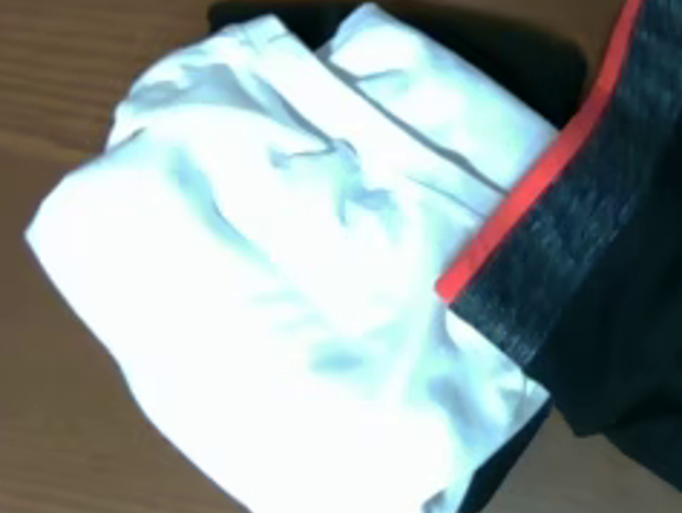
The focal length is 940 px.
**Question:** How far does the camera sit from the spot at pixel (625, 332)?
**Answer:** 389mm

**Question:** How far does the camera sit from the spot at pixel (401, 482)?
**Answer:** 360mm

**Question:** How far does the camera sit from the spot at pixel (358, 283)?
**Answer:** 390mm

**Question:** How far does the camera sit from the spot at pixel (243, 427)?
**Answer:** 387mm

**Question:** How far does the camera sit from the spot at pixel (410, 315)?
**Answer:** 374mm

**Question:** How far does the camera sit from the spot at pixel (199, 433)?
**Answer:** 392mm

